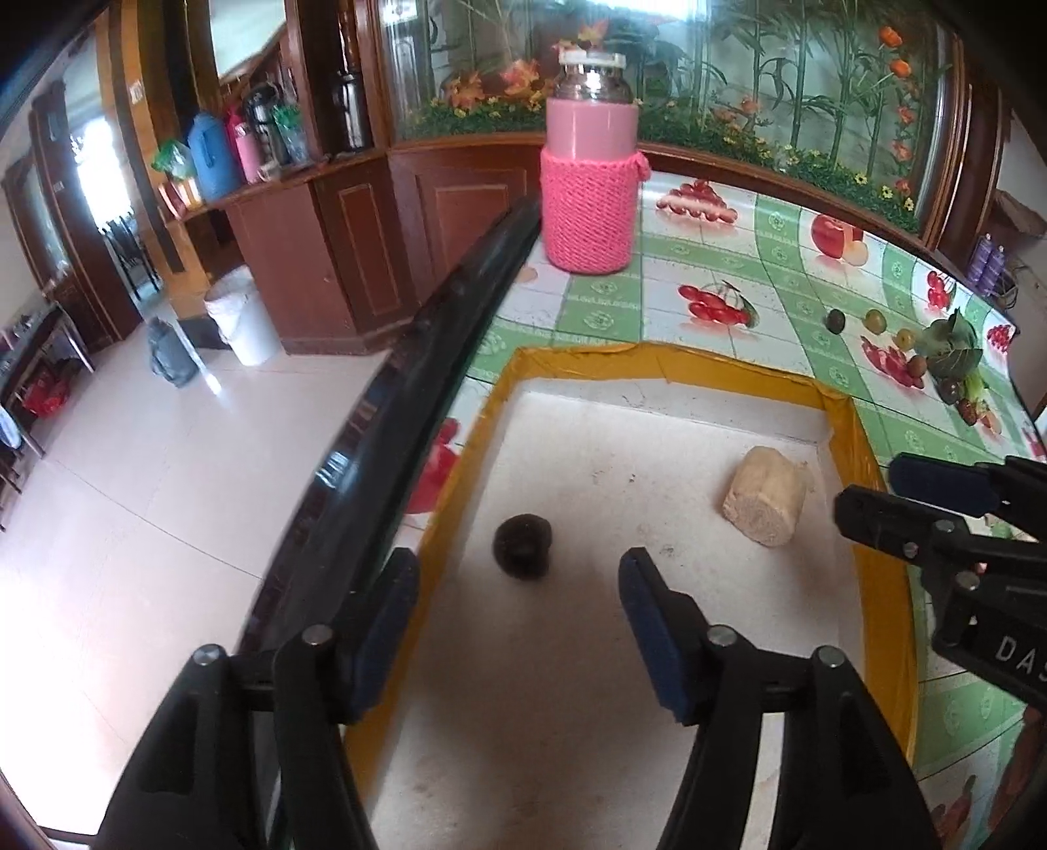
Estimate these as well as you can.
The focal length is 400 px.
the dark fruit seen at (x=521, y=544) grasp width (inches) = 0.9
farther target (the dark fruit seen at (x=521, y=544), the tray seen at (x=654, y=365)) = tray
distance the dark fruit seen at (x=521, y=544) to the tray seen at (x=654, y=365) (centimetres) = 10.5
